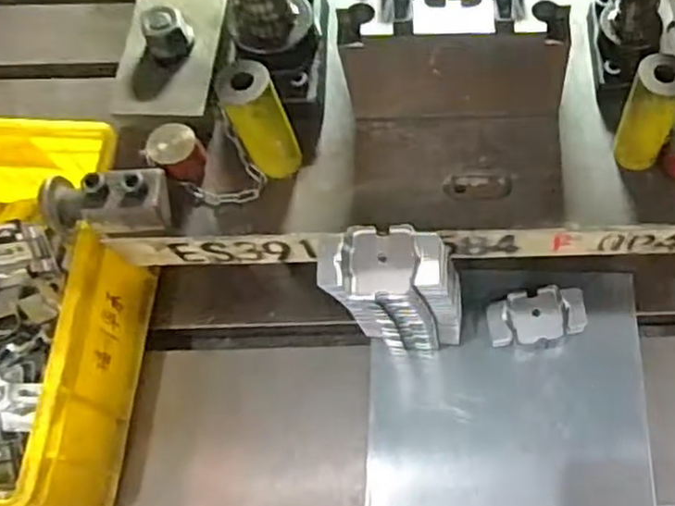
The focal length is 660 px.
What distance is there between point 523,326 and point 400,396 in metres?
0.14

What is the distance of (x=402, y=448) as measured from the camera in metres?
0.60

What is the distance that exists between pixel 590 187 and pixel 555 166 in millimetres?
37

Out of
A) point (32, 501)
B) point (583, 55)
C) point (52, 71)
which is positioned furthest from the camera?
point (52, 71)

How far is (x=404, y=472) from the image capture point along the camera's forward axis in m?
0.59

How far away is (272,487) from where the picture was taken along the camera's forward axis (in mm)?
613

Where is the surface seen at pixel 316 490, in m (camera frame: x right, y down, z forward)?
(-0.016, 0.223, 0.605)

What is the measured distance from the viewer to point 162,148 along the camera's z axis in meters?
0.59

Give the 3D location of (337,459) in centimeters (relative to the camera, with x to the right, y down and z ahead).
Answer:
(0.3, 19.5, 61.0)

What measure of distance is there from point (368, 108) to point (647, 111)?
0.811 feet

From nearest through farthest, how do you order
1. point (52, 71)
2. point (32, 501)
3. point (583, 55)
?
point (32, 501) < point (583, 55) < point (52, 71)

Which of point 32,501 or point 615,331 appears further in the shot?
point 615,331

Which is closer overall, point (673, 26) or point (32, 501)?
point (32, 501)

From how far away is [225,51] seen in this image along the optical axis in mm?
646

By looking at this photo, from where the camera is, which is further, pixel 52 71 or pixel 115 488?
pixel 52 71

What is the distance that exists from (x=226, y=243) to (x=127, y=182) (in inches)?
3.35

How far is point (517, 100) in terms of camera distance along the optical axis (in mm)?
595

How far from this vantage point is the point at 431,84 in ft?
1.99

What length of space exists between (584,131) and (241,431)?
419mm

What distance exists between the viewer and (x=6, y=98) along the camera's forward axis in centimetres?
83.6

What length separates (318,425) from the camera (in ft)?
2.05

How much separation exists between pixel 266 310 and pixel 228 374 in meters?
0.08

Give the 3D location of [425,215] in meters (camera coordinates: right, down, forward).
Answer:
(0.078, -0.029, 0.554)
